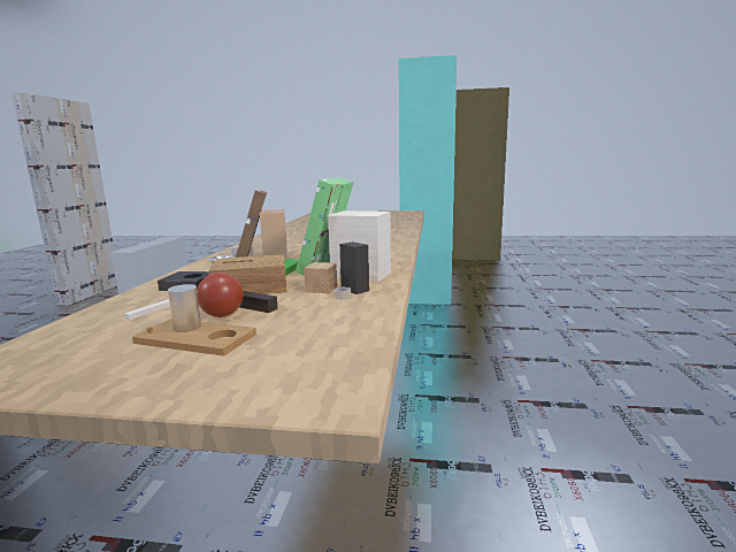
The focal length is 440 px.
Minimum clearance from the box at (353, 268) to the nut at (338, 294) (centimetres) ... 1.0
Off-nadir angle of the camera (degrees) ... 75
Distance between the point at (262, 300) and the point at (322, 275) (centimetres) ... 12.6
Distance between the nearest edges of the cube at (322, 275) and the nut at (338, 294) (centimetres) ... 1.9
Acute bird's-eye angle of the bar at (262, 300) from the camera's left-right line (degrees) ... 29
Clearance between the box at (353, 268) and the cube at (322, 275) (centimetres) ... 1.3
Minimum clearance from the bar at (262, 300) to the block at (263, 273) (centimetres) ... 4.4
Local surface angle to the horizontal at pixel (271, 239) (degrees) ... 90
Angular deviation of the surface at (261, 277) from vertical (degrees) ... 0
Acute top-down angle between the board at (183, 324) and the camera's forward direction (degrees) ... 71
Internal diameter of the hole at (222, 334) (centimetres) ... 3.5
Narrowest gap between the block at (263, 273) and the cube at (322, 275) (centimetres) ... 3.4
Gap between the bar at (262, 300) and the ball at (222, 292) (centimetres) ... 0.9
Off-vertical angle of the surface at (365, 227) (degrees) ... 0
